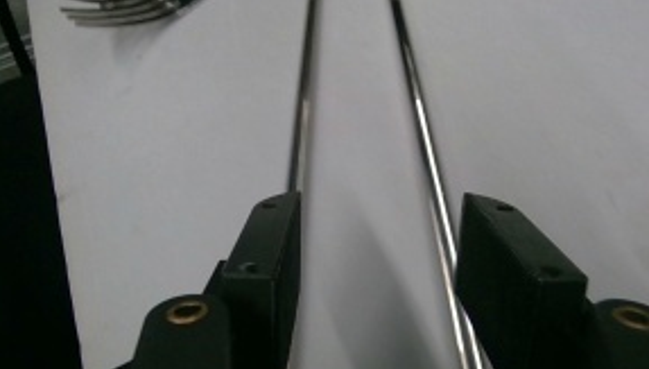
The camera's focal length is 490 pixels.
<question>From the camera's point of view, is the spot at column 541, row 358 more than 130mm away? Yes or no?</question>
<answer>no</answer>
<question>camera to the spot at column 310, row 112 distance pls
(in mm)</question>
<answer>It's roughly 166mm from the lens.</answer>
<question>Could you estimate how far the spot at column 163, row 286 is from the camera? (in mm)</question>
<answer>The spot at column 163, row 286 sits about 143mm away.</answer>
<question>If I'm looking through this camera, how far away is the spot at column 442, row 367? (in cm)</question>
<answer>That's 12.2cm.</answer>
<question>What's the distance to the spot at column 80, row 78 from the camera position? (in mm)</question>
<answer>188mm from the camera.</answer>
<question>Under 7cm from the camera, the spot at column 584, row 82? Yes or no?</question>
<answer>no</answer>
